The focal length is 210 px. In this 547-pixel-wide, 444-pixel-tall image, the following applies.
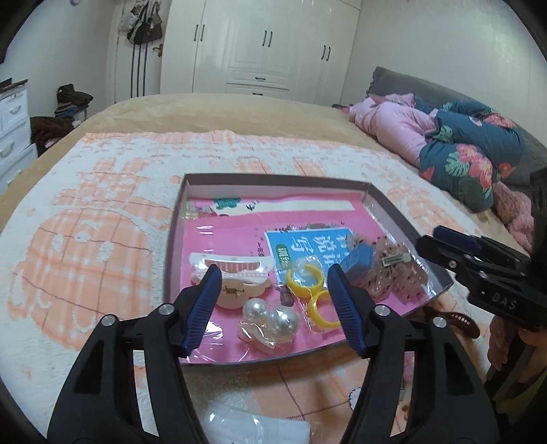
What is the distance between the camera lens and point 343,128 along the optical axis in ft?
3.122

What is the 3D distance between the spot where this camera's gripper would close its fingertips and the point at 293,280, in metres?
0.067

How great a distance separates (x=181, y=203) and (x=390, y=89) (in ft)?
6.983

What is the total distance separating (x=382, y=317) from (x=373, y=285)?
14.5cm

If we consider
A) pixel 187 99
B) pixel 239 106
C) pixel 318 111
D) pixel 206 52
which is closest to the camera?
pixel 239 106

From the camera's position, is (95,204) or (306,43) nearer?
(95,204)

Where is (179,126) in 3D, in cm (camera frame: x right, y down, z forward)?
(-27.1, -26.3, 52.5)

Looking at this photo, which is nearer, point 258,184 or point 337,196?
point 258,184

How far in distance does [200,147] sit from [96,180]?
0.753ft

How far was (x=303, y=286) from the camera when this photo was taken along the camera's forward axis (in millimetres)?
184

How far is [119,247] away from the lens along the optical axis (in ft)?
0.598

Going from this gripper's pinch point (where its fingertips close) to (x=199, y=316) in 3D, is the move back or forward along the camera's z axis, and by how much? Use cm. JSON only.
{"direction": "back", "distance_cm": 5.8}

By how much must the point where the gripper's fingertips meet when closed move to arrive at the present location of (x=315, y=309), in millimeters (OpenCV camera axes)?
(36, 44, 34)

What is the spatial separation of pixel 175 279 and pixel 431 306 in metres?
0.292

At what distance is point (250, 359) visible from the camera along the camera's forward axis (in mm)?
133

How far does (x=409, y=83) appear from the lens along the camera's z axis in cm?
132.3

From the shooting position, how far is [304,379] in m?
0.126

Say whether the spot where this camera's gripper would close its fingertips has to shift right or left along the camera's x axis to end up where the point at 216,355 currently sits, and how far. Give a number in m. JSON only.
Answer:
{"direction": "left", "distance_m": 0.043}

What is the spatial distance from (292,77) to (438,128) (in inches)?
87.14

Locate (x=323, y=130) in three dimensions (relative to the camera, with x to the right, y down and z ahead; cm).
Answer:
(20.2, -35.4, 78.9)

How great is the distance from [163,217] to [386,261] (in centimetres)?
26.8

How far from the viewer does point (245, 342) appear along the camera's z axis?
0.475 ft

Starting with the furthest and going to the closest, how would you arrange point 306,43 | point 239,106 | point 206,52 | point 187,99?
1. point 306,43
2. point 206,52
3. point 187,99
4. point 239,106

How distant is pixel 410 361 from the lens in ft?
0.413

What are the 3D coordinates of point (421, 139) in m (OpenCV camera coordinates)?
(0.609, -0.322, 0.667)

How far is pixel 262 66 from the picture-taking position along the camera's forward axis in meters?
2.054
